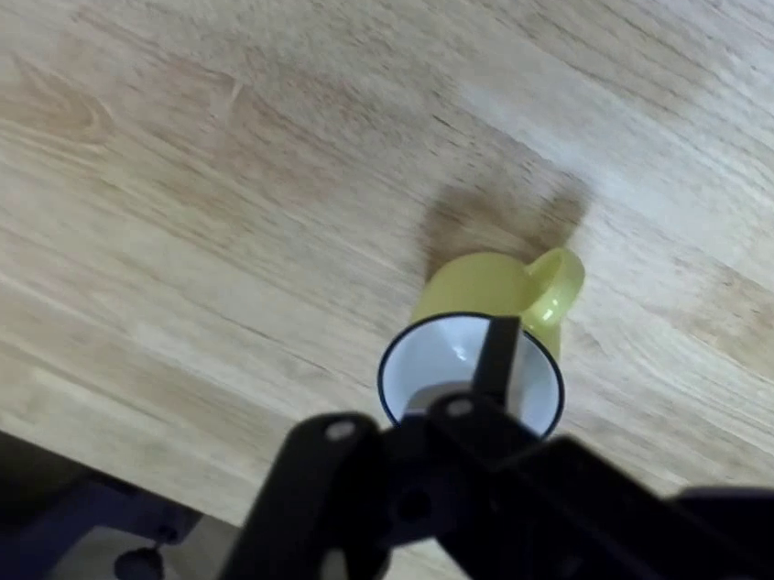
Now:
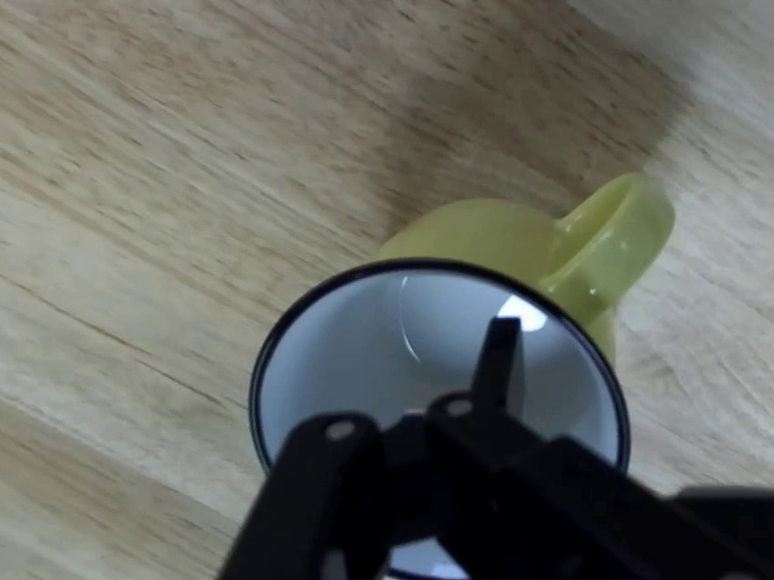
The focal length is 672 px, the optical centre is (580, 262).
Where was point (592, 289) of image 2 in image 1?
[545, 315]
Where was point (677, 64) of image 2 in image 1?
[589, 177]
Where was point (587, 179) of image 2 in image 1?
[542, 238]
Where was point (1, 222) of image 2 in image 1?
[191, 269]
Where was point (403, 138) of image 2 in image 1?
[434, 218]
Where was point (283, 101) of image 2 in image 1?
[363, 199]
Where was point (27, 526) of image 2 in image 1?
[203, 447]
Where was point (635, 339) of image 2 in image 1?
[574, 325]
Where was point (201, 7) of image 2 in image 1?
[314, 150]
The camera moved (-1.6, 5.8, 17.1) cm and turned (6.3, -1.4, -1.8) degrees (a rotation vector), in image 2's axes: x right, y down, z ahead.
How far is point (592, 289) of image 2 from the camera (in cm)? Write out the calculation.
Same point in image 1: (545, 315)
Lens distortion: small
Without the rotation = (545, 315) rotated by (-6.3, 1.4, 1.8) degrees = (558, 389)
Disparity in y = 389 - 289 = 100 px
Pixels from centre = 389 - 262 = 127 px
Depth = (focal length · move down - pixels from centre · move ahead) / disparity = (672 · 5.8 - 127 · 17.1) / 100 = (3897.6 - 2171.7) / 100 = 1725.9 / 100 = 17.3 cm
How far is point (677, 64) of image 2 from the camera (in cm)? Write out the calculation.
Same point in image 1: (589, 177)
Lens distortion: small
Without the rotation = (589, 177) rotated by (-6.3, 1.4, 1.8) degrees = (607, 252)
Disparity in y = 252 - 64 = 188 px
Pixels from centre = 252 - 262 = -10 px
Depth = (focal length · move down - pixels from centre · move ahead) / disparity = (672 · 5.8 - (-10) · 17.1) / 188 = (3897.6 - (-171)) / 188 = 4068.6 / 188 = 21.6 cm
